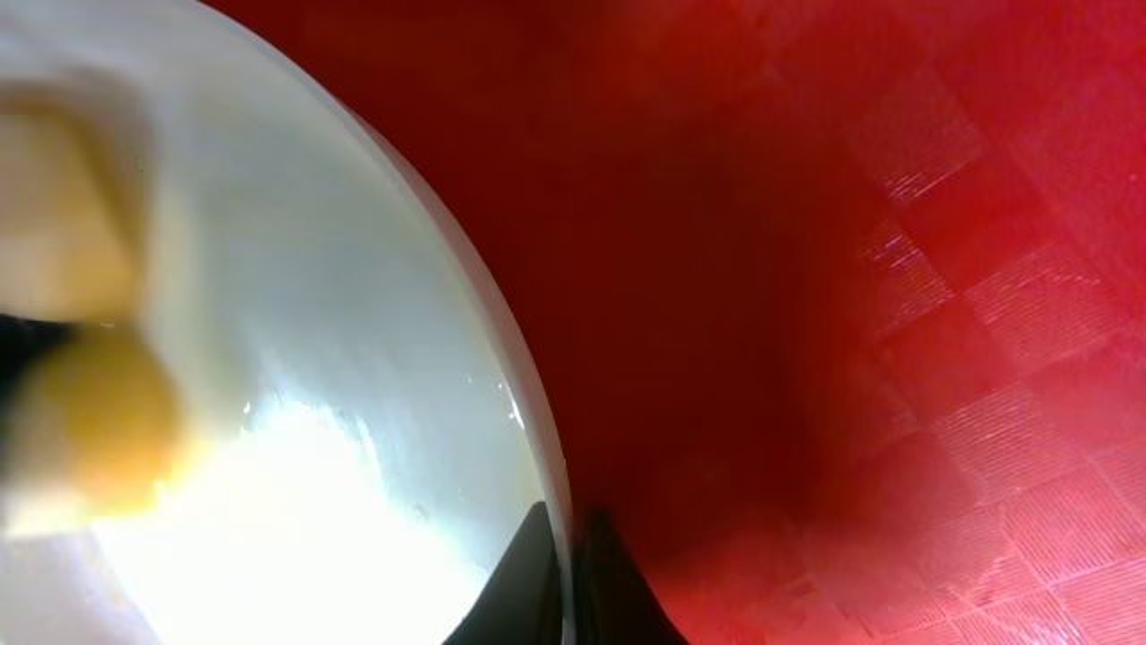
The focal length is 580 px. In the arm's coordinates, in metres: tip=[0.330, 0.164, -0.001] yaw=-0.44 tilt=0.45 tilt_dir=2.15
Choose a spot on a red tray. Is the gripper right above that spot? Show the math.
Red tray: at (806, 269)
Where the gripper would land: (586, 508)
Offset right in the picture ≈ 0.034 m
Offset up in the picture ≈ 0.043 m
Picture right, in the arm's axes = (cos(yaw), sin(yaw)) = (cos(-0.44), sin(-0.44)) = (0.905, -0.426)
Picture up, in the arm's axes = (-sin(yaw), cos(yaw)) = (0.426, 0.905)
Move = offset right × picture right + offset up × picture up = 0.034 × (0.905, -0.426) + 0.043 × (0.426, 0.905) = (0.049, 0.024) m
Target = tip + move = (0.330, 0.164) + (0.049, 0.024) = (0.379, 0.188) m
Distance to move = √(0.049² + 0.024²) = 0.055 m
Lined up (within 0.02 m)? 0.055 ≥ 0.02, so no
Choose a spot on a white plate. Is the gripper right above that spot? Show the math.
White plate: at (323, 325)
Where the gripper would land: (586, 508)
Offset right in the picture ≈ -0.057 m
Offset up in the picture ≈ 0.029 m
Picture right, in the arm's axes = (cos(yaw), sin(yaw)) = (cos(-0.44), sin(-0.44)) = (0.905, -0.426)
Picture up, in the arm's axes = (-sin(yaw), cos(yaw)) = (0.426, 0.905)
Move = offset right × picture right + offset up × picture up = -0.057 × (0.905, -0.426) + 0.029 × (0.426, 0.905) = (-0.039, 0.051) m
Target = tip + move = (0.330, 0.164) + (-0.039, 0.051) = (0.291, 0.215) m
Distance to move = √((-0.039)² + 0.051²) = 0.064 m
Lined up (within 0.02 m)? 0.064 ≥ 0.02, so no
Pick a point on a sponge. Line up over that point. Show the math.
Sponge: at (90, 421)
Where the gripper would land: (586, 508)
Offset right in the picture ≈ -0.128 m
Offset up in the picture ≈ -0.001 m
Picture right, in the arm's axes = (cos(yaw), sin(yaw)) = (cos(-0.44), sin(-0.44)) = (0.905, -0.426)
Picture up, in the arm's axes = (-sin(yaw), cos(yaw)) = (0.426, 0.905)
Move = offset right × picture right + offset up × picture up = -0.128 × (0.905, -0.426) + (-0.001) × (0.426, 0.905) = (-0.116, 0.054) m
Target = tip + move = (0.330, 0.164) + (-0.116, 0.054) = (0.214, 0.218) m
Distance to move = √((-0.116)² + 0.054²) = 0.128 m
Lined up already (within 0.02 m)? 0.128 ≥ 0.02, so no
